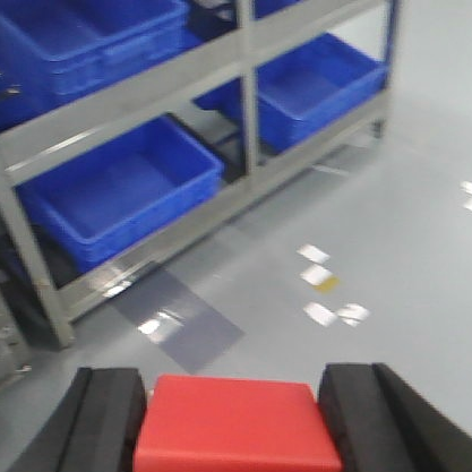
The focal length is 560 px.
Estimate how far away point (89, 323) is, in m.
1.404
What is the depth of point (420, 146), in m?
1.820
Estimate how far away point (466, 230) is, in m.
1.518
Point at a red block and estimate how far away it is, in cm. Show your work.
Location: (237, 470)
Edges: (134, 458), (340, 458)
Size in pixels = 340 − 134 = 206 px
True size ≈ 3.5 cm
Depth = focal length × true size / size in pixels = 560 × 3.5 / 206 = 9.5 cm
